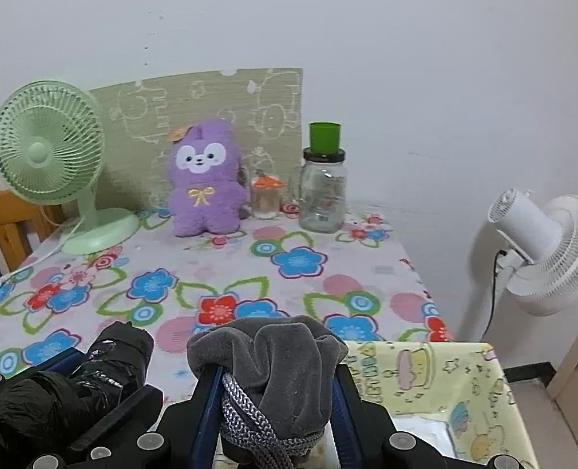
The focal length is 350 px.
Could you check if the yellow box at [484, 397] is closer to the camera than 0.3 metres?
Yes.
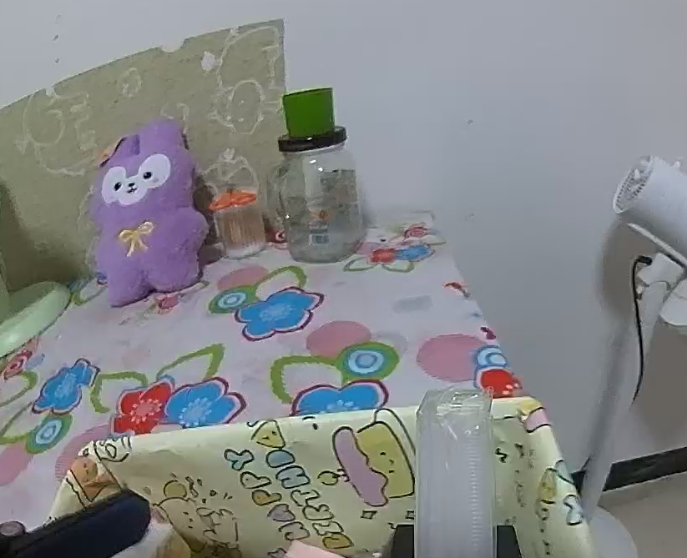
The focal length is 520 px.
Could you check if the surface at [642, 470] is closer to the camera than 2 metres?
Yes.
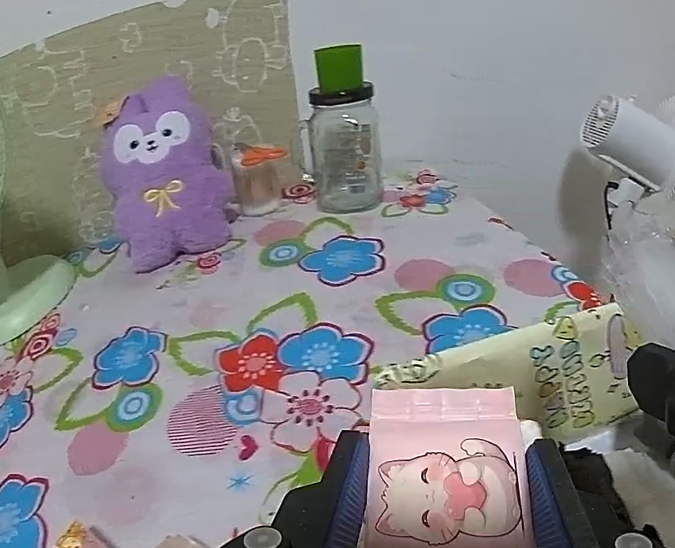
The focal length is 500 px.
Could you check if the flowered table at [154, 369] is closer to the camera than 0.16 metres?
No.
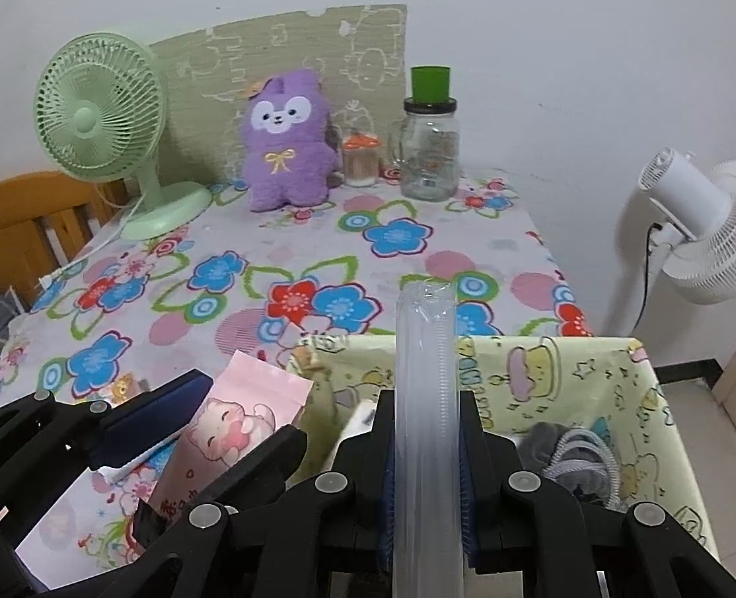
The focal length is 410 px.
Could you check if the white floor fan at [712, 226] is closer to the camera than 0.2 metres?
No.
